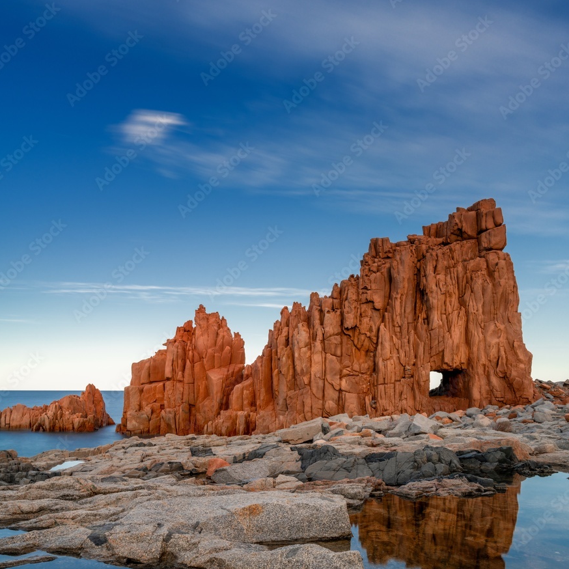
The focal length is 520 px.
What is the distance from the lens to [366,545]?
9.43 meters

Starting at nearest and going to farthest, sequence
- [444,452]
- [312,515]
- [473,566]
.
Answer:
[473,566]
[312,515]
[444,452]

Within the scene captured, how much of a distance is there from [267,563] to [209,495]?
19.2 ft

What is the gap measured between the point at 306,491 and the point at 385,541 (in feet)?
12.2

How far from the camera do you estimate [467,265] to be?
37.9 metres

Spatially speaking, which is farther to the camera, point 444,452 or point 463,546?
point 444,452

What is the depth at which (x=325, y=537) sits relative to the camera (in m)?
9.76

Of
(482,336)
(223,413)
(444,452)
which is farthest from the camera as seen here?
(223,413)

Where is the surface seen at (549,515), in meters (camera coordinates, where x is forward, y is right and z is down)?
(11.48, 5.81, 5.08)

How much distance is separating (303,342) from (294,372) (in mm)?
2571

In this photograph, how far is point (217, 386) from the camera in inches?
1958

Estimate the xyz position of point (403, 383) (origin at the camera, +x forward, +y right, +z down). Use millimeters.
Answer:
(38493, 8803, 7298)

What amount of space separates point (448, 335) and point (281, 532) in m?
30.0

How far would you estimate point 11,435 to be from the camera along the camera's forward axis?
228 feet

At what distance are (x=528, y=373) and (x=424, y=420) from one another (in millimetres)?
14012

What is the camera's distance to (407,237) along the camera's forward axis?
42.3m

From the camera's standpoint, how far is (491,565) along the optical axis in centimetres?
841

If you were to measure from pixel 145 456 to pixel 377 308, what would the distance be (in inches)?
856

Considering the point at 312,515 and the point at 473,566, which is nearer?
the point at 473,566

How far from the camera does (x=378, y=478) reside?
49.1ft

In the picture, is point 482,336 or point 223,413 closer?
point 482,336

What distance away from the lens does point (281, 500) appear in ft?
34.1

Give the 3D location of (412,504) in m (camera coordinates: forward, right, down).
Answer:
(12.40, 3.04, 5.25)
